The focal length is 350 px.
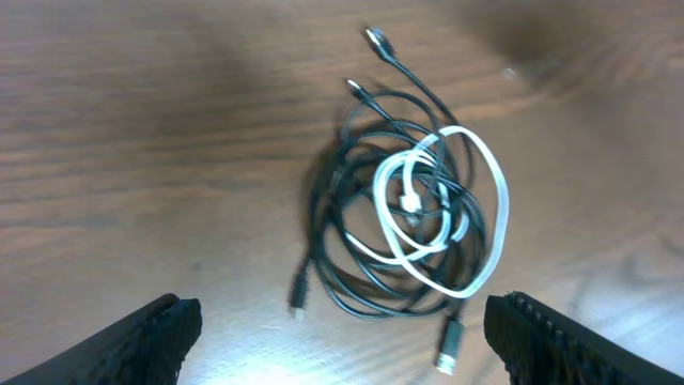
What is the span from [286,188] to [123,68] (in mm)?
143

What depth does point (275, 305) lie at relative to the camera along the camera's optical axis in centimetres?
24.9

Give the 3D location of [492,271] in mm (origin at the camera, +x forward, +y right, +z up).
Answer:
(308, 131, -69)

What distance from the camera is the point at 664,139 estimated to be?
1.399ft

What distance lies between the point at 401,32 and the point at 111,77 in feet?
0.800

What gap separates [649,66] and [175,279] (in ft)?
1.942

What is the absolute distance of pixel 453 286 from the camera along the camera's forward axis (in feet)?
0.977

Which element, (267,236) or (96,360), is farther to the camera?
(267,236)

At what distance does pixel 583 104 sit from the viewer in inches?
15.38

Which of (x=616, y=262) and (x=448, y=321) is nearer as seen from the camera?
(x=448, y=321)

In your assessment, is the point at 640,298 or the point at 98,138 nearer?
the point at 98,138

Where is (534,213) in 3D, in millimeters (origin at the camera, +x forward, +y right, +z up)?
(340, 187, -19)

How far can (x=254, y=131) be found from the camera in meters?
0.266

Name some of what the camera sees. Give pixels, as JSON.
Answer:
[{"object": "white cable", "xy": [407, 201]}]

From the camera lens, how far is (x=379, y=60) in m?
0.314

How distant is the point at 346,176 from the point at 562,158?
0.805 feet

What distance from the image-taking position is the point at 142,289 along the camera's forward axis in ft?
0.738

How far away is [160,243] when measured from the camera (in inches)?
9.16
